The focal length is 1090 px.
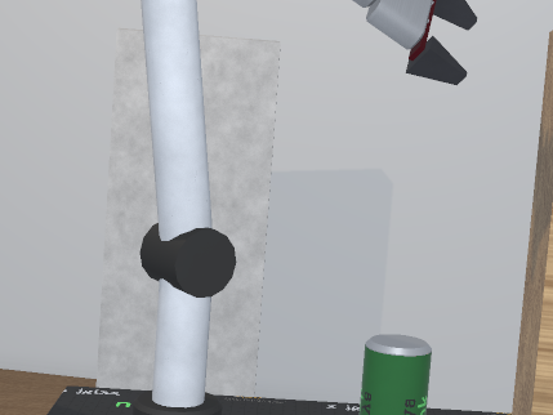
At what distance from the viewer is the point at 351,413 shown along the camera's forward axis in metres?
1.107

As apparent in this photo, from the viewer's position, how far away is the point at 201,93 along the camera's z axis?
950 mm

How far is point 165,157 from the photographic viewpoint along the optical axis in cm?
94.5

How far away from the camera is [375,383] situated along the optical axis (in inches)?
33.19

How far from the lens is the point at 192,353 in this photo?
38.38 inches

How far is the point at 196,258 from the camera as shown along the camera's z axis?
3.120ft

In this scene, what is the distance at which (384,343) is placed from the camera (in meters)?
0.848

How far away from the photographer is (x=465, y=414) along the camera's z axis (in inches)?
44.33

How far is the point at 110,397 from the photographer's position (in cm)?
111.0
